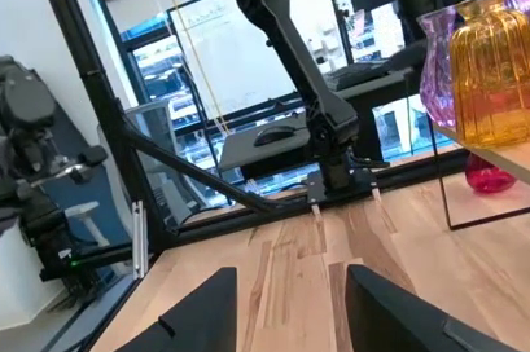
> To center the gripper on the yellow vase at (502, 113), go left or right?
It's right for the yellow vase at (502, 113).
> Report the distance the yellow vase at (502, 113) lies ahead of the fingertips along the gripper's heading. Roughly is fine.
8 in in the pointing direction.
